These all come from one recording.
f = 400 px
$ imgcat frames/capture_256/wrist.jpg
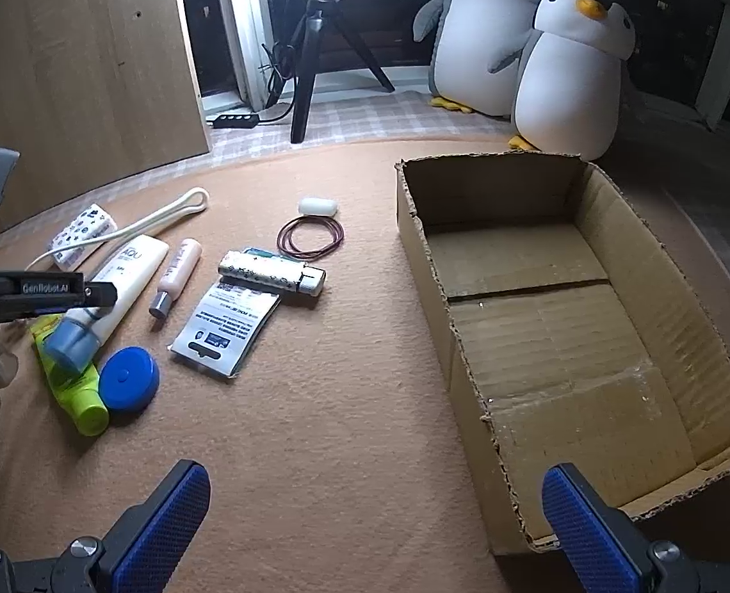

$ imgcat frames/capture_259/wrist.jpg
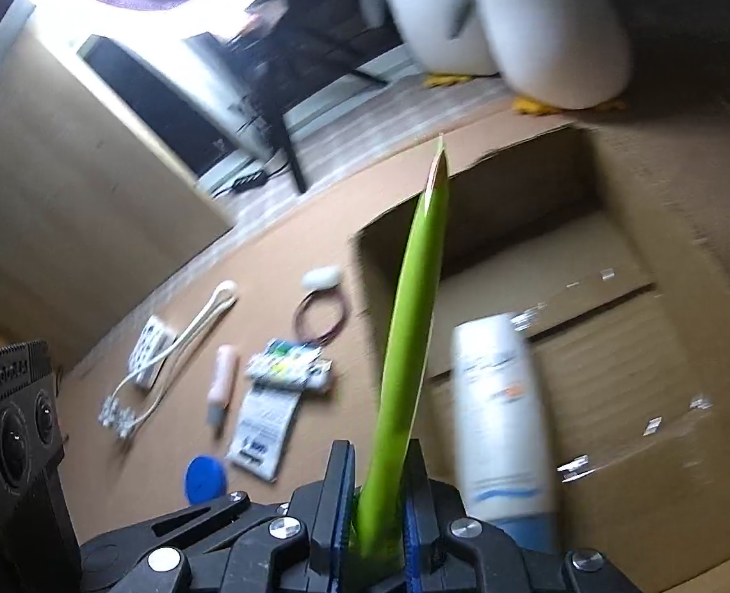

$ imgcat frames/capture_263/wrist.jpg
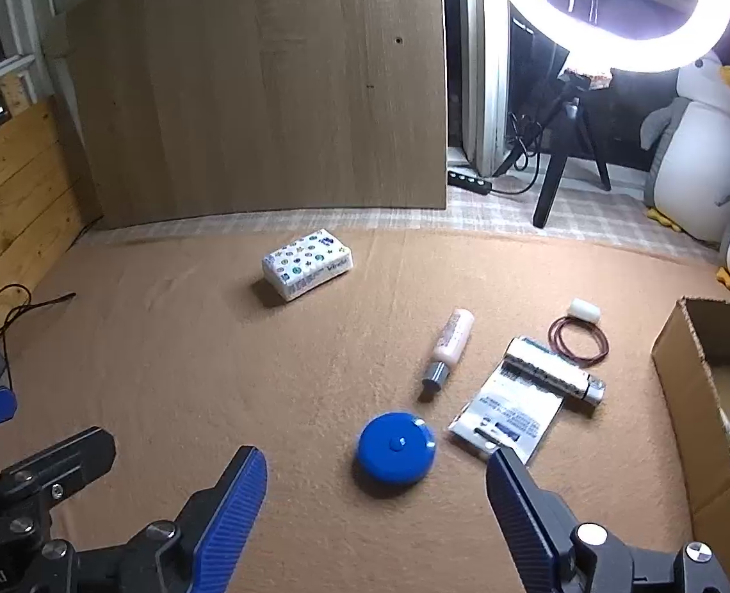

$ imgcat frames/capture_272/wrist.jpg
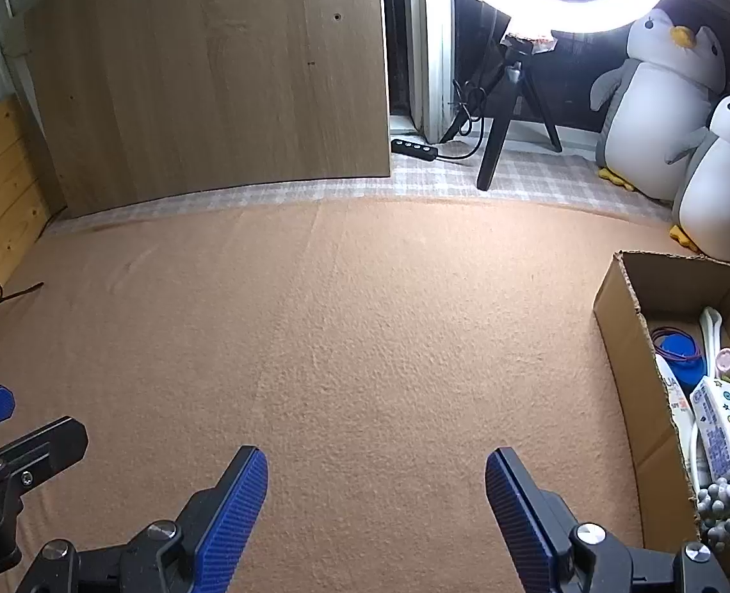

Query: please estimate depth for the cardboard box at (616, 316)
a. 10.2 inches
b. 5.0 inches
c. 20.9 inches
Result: a. 10.2 inches
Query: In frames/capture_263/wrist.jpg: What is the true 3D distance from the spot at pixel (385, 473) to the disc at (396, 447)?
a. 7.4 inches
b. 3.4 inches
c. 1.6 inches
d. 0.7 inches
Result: d. 0.7 inches
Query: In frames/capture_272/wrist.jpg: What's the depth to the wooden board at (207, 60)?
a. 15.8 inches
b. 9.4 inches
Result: a. 15.8 inches
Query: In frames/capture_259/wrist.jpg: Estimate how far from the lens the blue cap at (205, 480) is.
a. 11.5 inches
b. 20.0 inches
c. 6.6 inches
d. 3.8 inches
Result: a. 11.5 inches
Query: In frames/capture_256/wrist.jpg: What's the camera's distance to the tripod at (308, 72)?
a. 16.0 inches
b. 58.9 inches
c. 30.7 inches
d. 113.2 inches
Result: a. 16.0 inches
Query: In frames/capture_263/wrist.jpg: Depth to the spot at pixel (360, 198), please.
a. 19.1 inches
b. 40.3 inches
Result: a. 19.1 inches
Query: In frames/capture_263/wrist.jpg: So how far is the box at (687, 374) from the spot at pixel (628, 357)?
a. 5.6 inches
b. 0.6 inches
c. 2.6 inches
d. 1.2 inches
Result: c. 2.6 inches
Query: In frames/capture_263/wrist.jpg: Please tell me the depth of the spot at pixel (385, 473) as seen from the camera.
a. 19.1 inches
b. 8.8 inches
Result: b. 8.8 inches
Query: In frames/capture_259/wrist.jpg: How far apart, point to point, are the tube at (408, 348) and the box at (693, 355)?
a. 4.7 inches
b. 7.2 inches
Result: b. 7.2 inches
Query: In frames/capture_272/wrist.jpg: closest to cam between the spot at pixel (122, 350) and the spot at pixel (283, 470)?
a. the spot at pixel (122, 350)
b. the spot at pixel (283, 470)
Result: b. the spot at pixel (283, 470)
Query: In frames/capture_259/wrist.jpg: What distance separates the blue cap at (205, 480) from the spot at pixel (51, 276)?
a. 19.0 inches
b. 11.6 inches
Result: a. 19.0 inches
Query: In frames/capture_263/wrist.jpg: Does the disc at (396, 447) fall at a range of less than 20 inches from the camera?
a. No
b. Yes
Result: b. Yes
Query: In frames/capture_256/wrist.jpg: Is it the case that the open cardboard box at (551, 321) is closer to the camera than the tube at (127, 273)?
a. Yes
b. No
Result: a. Yes
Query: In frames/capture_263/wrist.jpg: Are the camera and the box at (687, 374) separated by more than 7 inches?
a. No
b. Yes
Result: b. Yes
